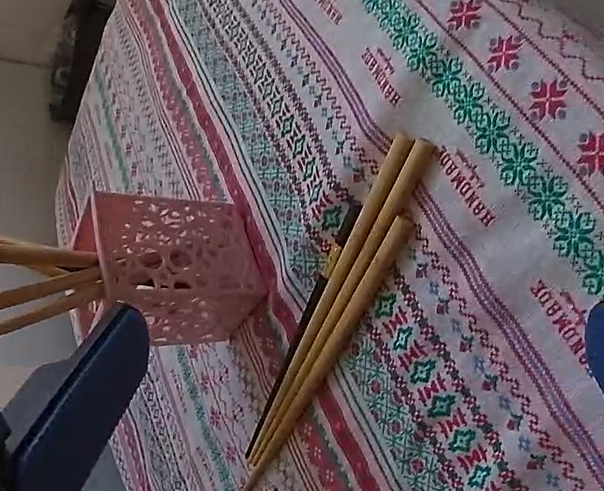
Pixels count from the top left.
What's the z-distance of the point at (245, 320) from the camera? Answer in a sentence.
It's 35 cm away.
Out of the point at (2, 423) and the point at (600, 280), which one is the farther away? Answer in a sentence.
The point at (600, 280) is further away.
The point at (92, 280) — depth? Answer in a sentence.
The point at (92, 280) sits about 28 cm away.
From the camera's point of view, which is nearer: the point at (248, 118) or the point at (557, 382)? Answer in a sentence.
It looks like the point at (557, 382) is nearer.
Determine whether the point at (537, 79) is positioned at a distance of less than 30 cm from the camera.
yes
